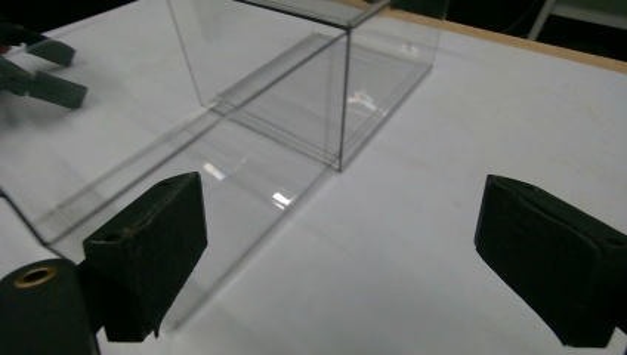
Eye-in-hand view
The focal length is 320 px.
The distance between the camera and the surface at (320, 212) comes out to 0.225 meters.
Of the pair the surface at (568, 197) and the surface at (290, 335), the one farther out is the surface at (568, 197).
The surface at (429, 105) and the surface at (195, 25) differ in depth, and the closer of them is the surface at (195, 25).
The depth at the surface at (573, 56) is 0.365 meters.
